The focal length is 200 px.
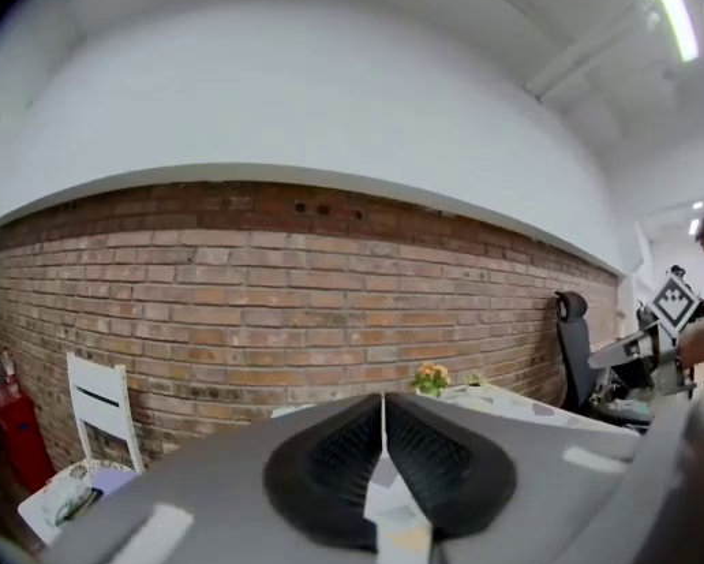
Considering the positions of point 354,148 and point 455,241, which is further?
point 455,241

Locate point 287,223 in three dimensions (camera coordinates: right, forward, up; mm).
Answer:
(-206, 633, 186)

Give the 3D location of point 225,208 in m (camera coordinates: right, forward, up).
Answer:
(-0.407, 0.601, 0.239)

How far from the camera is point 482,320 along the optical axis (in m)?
0.729

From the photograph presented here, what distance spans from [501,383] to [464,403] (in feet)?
1.207

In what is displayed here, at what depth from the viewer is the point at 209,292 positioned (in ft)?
1.842

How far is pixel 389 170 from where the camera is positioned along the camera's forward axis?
0.567m

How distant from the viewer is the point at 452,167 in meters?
0.622

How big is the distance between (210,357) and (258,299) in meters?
0.230

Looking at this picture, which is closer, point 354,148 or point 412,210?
point 354,148

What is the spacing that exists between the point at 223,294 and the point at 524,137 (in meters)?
1.604

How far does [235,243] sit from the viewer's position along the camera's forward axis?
595 mm

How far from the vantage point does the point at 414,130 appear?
1.997 ft

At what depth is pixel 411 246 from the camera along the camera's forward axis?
0.706 meters

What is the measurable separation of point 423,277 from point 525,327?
0.639 metres

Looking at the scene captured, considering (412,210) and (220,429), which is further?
(412,210)

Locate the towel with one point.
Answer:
(403, 538)

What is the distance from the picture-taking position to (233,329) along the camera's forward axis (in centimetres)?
56.1
